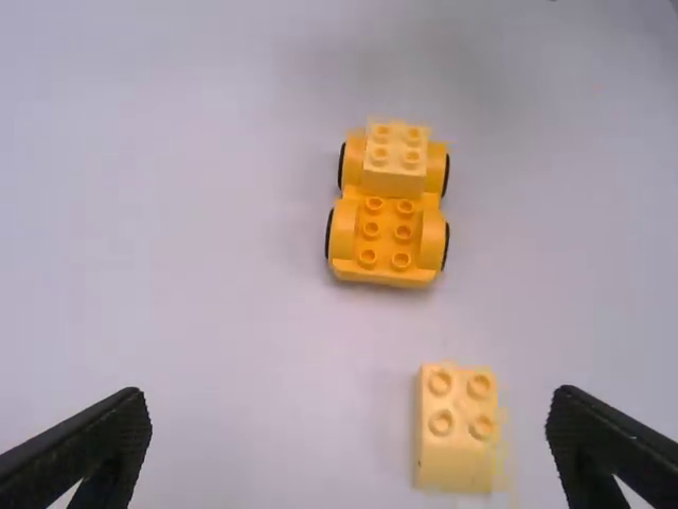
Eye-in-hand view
Figure out whether the yellow studded block seen at (458, 458) lies left or right of the hand.

right

Work out whether, in its camera frame, the gripper shifts up or down to point straight at the yellow studded block seen at (458, 458).

down

From the tips of the fingers, how far forward along the approach axis is the yellow studded block seen at (458, 458)?

40mm

